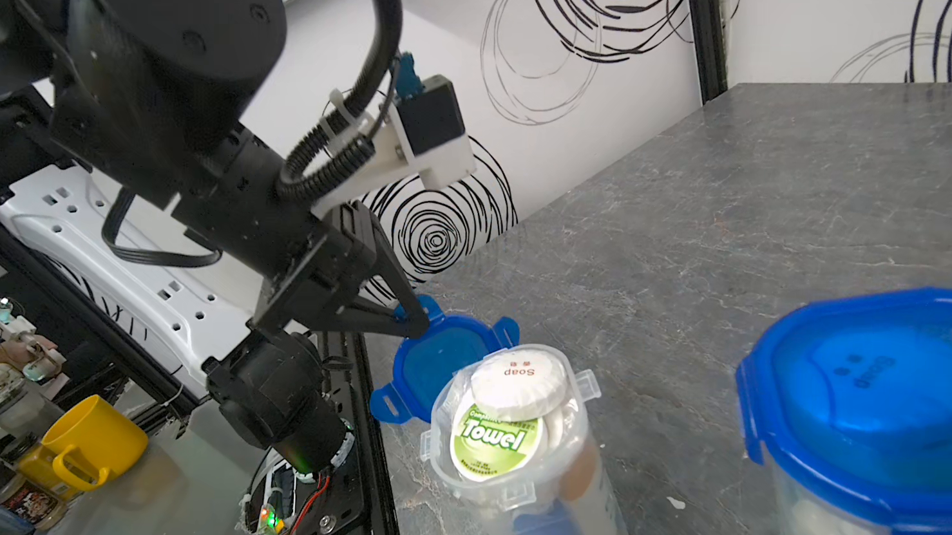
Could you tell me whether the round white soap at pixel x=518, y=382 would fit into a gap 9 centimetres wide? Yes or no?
Yes.

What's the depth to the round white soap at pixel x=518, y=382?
About 19.9 centimetres.

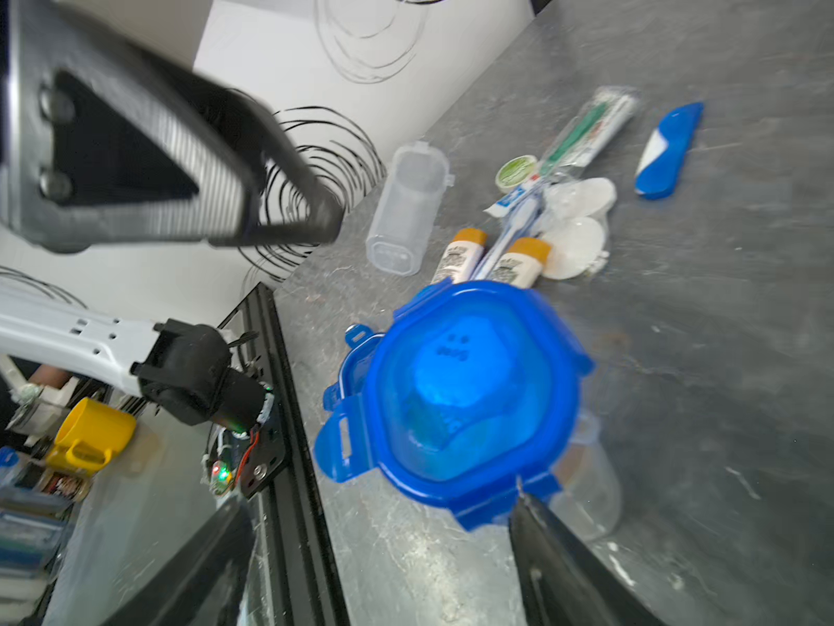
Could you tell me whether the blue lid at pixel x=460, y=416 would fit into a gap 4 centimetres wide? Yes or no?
No.

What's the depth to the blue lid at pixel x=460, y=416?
About 12.5 centimetres.

